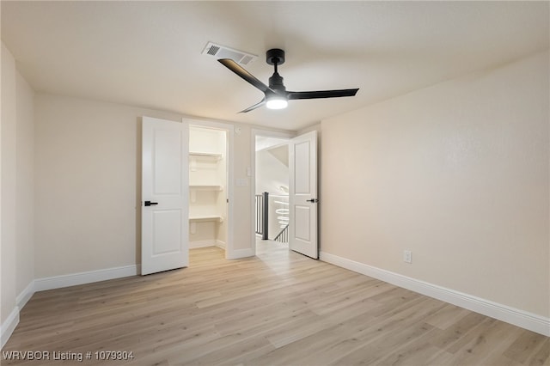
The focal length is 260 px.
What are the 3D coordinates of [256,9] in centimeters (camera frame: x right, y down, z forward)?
(-11, -106, 159)

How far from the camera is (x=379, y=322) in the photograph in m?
2.19

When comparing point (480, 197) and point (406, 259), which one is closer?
point (480, 197)

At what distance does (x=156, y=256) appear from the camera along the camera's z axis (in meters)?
3.46

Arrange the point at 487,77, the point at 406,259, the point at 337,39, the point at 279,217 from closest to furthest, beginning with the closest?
the point at 337,39, the point at 487,77, the point at 406,259, the point at 279,217

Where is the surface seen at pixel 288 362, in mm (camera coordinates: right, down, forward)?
(87, 1166, 1690)

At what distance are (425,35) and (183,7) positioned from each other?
5.40ft

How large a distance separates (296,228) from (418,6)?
3546 mm

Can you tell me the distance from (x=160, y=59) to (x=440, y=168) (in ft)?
9.35

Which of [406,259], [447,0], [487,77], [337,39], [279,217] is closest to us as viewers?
[447,0]

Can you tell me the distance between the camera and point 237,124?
13.9ft

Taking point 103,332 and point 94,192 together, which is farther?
point 94,192

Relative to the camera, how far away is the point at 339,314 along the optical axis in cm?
232

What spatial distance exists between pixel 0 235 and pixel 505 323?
3989 millimetres

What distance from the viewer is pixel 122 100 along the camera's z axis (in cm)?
318

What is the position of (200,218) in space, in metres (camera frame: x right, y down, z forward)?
(-1.36, 0.65, 4.76)

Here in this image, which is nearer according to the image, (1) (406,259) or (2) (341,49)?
(2) (341,49)

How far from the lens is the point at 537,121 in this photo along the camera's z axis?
2061mm

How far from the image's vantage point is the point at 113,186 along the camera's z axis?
3.29m

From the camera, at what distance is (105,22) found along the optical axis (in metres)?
1.71

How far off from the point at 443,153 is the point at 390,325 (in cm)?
173

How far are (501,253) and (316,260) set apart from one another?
233cm

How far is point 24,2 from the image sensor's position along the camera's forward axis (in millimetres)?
1524
